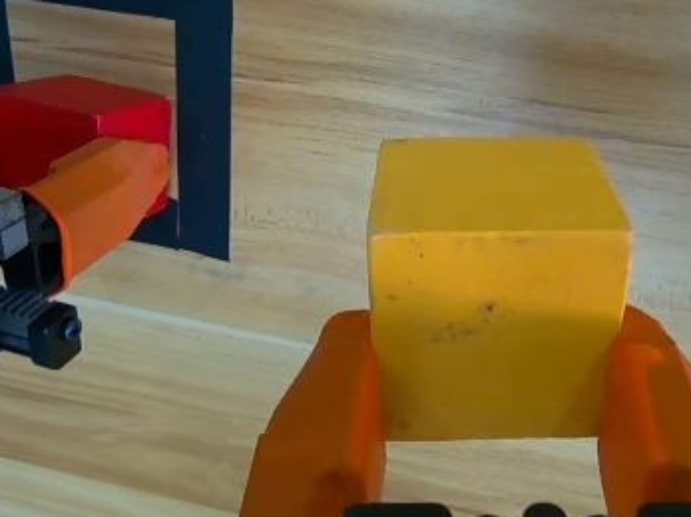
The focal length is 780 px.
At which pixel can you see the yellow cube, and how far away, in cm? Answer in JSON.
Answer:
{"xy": [496, 297], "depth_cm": 12.1}

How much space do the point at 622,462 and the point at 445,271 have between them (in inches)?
1.54

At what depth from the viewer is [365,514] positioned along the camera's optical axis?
0.265ft

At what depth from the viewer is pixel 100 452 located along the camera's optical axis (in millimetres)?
351

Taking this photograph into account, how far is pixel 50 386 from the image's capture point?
34.5 cm

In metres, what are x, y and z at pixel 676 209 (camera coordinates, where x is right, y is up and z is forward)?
(0.104, 0.016, 0.236)

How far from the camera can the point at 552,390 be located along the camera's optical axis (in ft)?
0.423

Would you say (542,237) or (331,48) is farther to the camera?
(331,48)

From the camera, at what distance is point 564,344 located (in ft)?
0.408

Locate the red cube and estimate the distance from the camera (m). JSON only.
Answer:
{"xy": [68, 126], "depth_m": 0.245}

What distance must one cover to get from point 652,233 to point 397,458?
0.436 ft

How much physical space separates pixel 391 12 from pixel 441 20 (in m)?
0.016

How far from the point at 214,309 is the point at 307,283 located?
1.61 inches

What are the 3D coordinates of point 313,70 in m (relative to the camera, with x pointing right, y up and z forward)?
(-0.009, 0.060, 0.257)

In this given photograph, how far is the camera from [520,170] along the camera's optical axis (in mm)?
134

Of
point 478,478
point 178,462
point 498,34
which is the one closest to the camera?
point 498,34

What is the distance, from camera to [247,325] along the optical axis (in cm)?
30.2

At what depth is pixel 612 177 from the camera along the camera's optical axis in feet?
0.782
